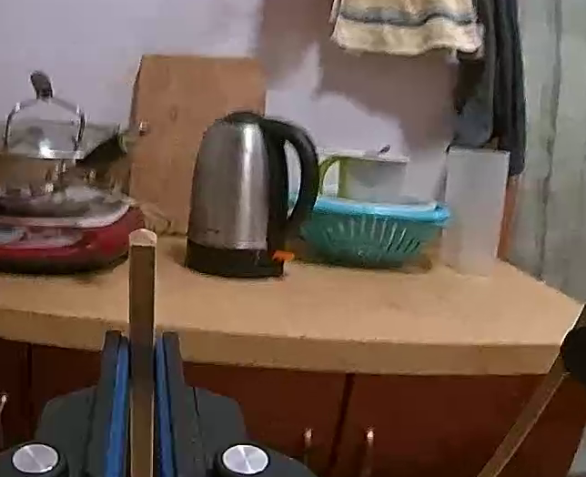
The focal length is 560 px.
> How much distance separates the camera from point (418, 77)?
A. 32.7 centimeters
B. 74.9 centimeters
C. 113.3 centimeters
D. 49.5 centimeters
C
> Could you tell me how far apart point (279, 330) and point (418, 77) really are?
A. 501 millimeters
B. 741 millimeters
B
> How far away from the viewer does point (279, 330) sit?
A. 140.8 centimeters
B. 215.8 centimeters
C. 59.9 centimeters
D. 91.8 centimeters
C
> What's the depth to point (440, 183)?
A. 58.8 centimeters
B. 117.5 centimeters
B
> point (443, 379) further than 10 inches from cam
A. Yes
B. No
A
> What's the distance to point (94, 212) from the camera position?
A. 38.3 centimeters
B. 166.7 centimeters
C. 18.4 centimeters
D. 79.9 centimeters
D
